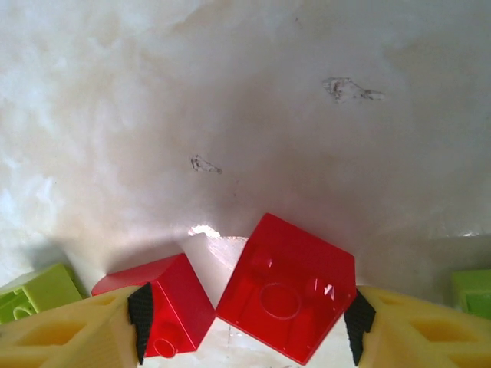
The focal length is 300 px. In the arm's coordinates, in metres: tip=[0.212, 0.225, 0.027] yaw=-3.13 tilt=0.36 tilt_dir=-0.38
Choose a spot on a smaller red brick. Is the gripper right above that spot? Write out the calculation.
Smaller red brick: pixel (176, 299)
Going straight down, the gripper lands at: (247, 301)
Offset right in the picture ≈ -0.029 m
Offset up in the picture ≈ -0.010 m
Picture right, in the arm's axes = (cos(yaw), sin(yaw)) = (cos(-3.13), sin(-3.13)) = (-1.000, -0.012)
Picture up, in the arm's axes = (-sin(yaw), cos(yaw)) = (0.012, -1.000)
Move = offset right × picture right + offset up × picture up = -0.029 × (-1.000, -0.012) + (-0.010) × (0.012, -1.000) = (0.029, 0.010) m
Goal = tip + move = (0.212, 0.225) + (0.029, 0.010) = (0.241, 0.235) m
Length of the move = √(0.029² + 0.010²) = 0.031 m
Lined up (within 0.02 m)? 0.031 ≥ 0.02, so no
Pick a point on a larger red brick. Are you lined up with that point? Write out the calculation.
Larger red brick: pixel (288, 307)
Going straight down, the gripper lands at: (247, 301)
Offset right in the picture ≈ 0.012 m
Offset up in the picture ≈ 0.003 m
Picture right, in the arm's axes = (cos(yaw), sin(yaw)) = (cos(-3.13), sin(-3.13)) = (-1.000, -0.012)
Picture up, in the arm's axes = (-sin(yaw), cos(yaw)) = (0.012, -1.000)
Move = offset right × picture right + offset up × picture up = 0.012 × (-1.000, -0.012) + 0.003 × (0.012, -1.000) = (-0.012, -0.003) m
Goal = tip + move = (0.212, 0.225) + (-0.012, -0.003) = (0.200, 0.222) m
Length of the move = √((-0.012)² + (-0.003)²) = 0.012 m
Lined up (within 0.02 m)? 0.012 < 0.02, so yes
